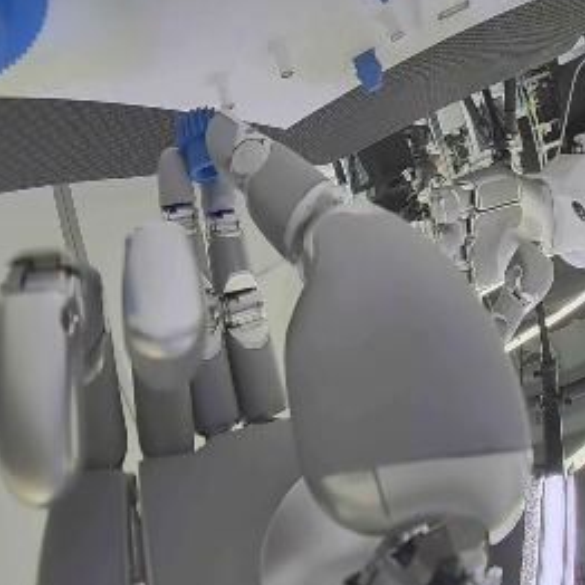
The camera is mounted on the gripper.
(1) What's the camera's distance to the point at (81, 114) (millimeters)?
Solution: Somewhere near 126 mm.
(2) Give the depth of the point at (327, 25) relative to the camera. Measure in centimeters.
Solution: 15.5 cm or so.
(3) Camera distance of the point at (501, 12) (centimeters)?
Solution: Its depth is about 18.5 cm.
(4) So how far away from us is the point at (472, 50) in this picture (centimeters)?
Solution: About 26.9 cm.
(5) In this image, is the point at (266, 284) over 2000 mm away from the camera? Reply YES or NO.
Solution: NO
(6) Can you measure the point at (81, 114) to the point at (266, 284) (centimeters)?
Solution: approx 95.8 cm
